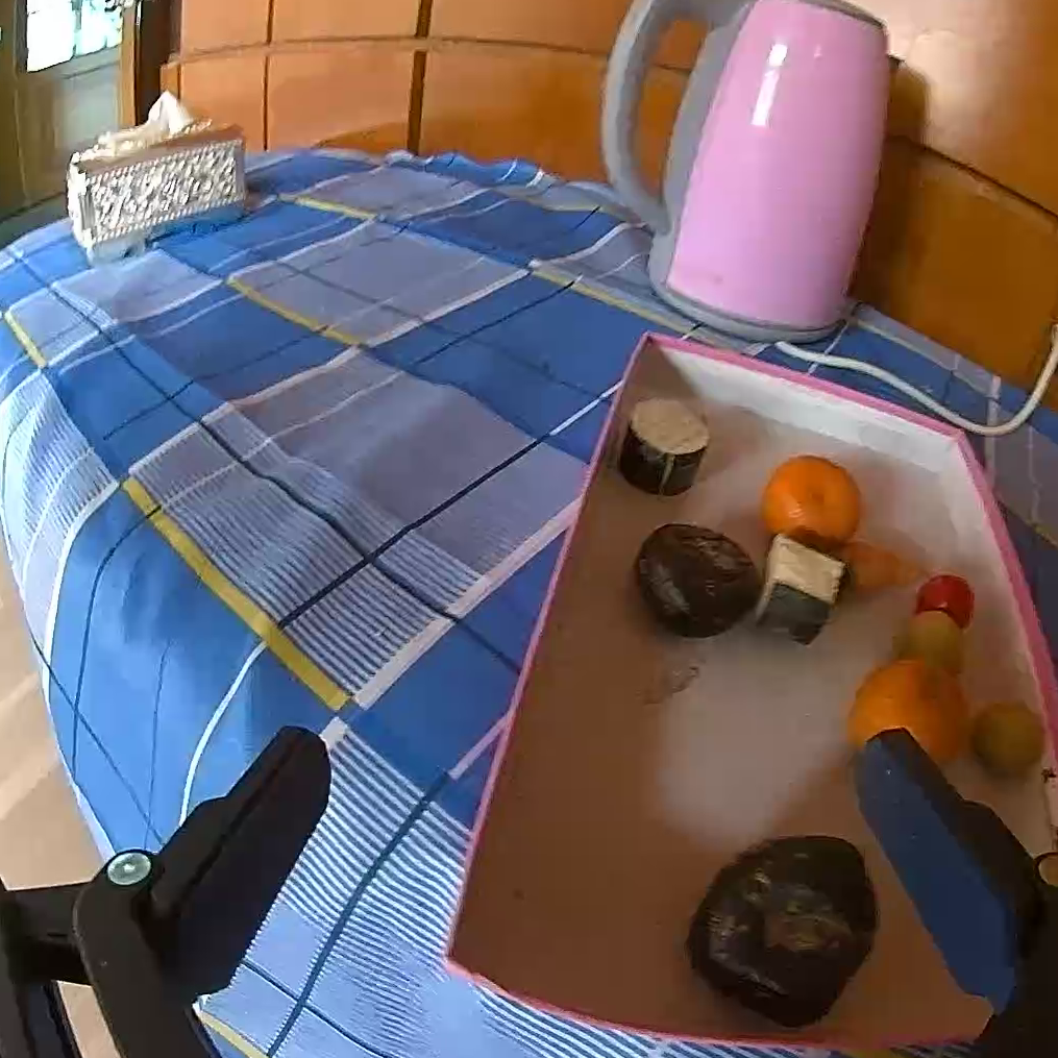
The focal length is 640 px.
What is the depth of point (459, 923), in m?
0.118
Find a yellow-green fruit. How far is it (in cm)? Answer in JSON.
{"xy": [932, 641], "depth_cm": 21.1}
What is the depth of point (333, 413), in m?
0.284
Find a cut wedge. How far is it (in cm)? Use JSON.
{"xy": [802, 589], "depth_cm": 20.7}
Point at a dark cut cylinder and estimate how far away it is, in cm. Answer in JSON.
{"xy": [663, 445], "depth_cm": 25.6}
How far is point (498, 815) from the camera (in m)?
0.159
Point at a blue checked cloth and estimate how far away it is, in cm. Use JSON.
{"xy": [265, 443], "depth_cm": 26.1}
